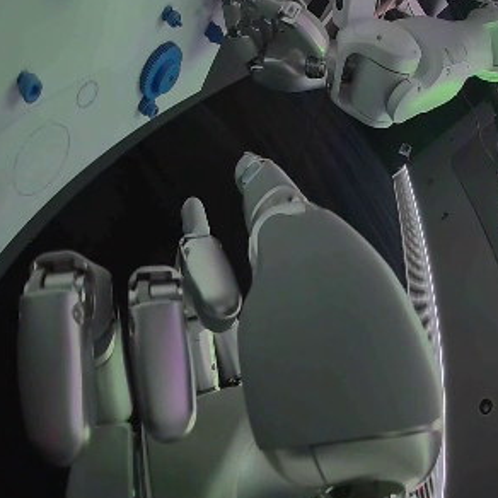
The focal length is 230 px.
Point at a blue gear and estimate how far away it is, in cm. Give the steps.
Pixel: (161, 72)
Endpoints: (141, 111), (175, 44)
Size in the image = sqrt((175 - 141)**2 + (111 - 44)**2) = 75 px
Physical size ~ 7.7 cm
Depth = focal length * physical size / size in the image = 230 * 7.7 / 75 = 23.6 cm
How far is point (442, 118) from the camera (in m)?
1.96
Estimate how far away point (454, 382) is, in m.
0.90
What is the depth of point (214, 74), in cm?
38.7
